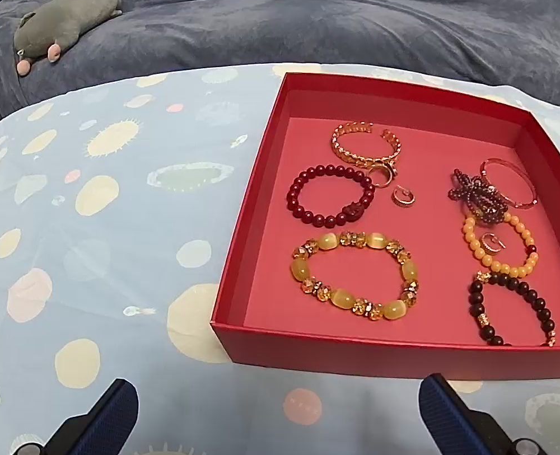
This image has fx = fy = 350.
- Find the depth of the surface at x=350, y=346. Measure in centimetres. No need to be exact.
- 13 centimetres, roughly.
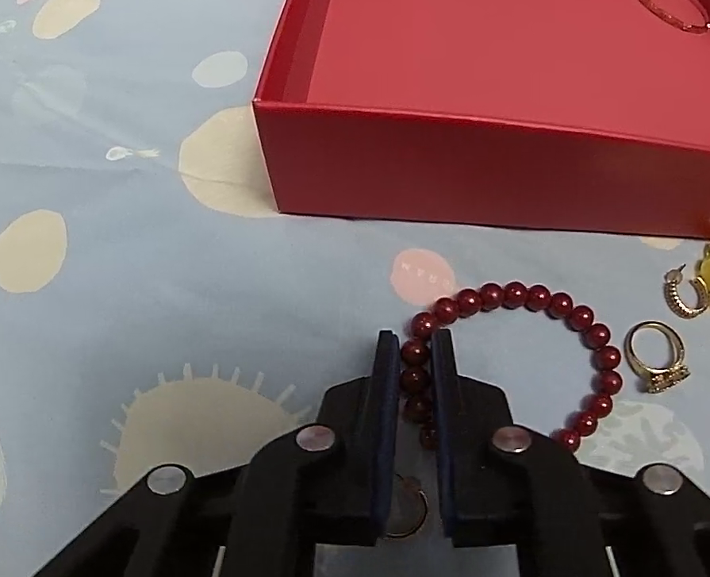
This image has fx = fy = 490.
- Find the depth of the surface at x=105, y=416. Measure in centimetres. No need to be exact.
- 13 centimetres, roughly.
